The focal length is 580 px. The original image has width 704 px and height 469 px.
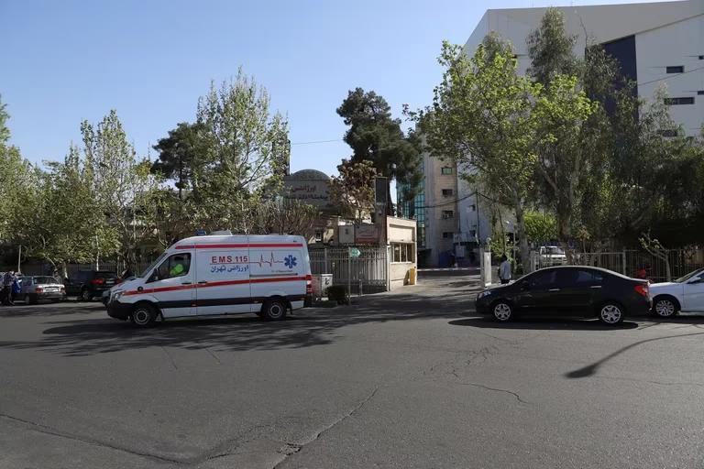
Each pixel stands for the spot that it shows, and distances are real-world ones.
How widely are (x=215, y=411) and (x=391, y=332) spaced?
7015 millimetres

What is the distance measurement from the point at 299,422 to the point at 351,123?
1822 inches

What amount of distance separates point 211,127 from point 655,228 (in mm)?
20065

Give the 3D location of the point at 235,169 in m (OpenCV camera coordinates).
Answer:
(-5.08, -2.81, 25.06)

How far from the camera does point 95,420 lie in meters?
6.22

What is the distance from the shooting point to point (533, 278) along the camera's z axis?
48.1 feet

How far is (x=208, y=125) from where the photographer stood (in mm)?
25469

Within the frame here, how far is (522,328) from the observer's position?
13484mm

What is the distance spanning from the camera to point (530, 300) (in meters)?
14.5

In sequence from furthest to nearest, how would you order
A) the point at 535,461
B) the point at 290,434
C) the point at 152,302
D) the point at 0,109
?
the point at 0,109 → the point at 152,302 → the point at 290,434 → the point at 535,461

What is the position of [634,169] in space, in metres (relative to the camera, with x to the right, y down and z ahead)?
(11.74, -2.68, 23.94)

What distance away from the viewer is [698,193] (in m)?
24.0

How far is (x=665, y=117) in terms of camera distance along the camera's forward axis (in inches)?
976

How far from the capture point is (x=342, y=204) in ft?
131

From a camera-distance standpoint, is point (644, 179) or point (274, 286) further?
point (644, 179)

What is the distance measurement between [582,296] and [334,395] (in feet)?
29.6

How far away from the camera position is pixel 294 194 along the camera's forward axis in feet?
110

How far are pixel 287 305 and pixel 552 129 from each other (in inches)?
485

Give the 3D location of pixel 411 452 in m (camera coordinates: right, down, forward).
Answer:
(0.51, 1.90, 5.02)

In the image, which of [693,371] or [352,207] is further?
[352,207]

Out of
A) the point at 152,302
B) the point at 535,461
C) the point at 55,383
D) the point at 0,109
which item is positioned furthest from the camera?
the point at 0,109

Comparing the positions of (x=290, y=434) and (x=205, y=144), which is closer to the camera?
(x=290, y=434)

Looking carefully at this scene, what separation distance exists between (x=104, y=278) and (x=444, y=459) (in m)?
27.7
